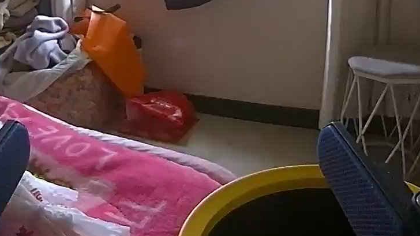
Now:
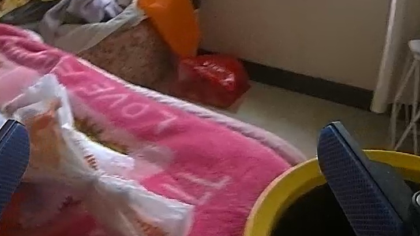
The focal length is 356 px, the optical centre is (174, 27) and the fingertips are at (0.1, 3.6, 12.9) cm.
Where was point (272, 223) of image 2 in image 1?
out of view
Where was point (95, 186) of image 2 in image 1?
[41, 214]
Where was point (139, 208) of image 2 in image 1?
[81, 231]
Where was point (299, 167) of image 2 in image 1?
[226, 187]
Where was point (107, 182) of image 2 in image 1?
[51, 210]
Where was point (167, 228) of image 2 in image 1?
out of view
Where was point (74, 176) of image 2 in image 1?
[22, 207]
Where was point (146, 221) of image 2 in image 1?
out of view
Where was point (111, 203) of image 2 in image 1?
[57, 229]
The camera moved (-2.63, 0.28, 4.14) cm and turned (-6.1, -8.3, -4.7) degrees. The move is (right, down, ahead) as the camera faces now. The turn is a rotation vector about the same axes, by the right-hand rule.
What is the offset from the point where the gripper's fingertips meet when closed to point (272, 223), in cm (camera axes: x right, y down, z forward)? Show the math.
Same point in image 1: out of view, so can't triangulate
Estimated depth ≈ 24.0 cm
Right of the camera ≈ 7.7 cm
Down from the camera ≈ 15.4 cm
From the fingertips = (right, down, depth) - fingertips = (7.7, 15.4, 24.0) - (0.1, 3.6, 12.9) = (7.6, 11.8, 11.1) cm
Between the fingers? no
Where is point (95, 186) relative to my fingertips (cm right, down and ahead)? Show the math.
Same point in image 1: (41, 214)
Lens distortion: too large to triangulate
Estimated depth ≈ 25.3 cm
Right of the camera ≈ -6.2 cm
Down from the camera ≈ 12.4 cm
From the fingertips = (right, down, depth) - fingertips = (-6.2, 12.4, 25.3) - (0.1, 3.6, 12.9) = (-6.3, 8.8, 12.4) cm
Between the fingers? no
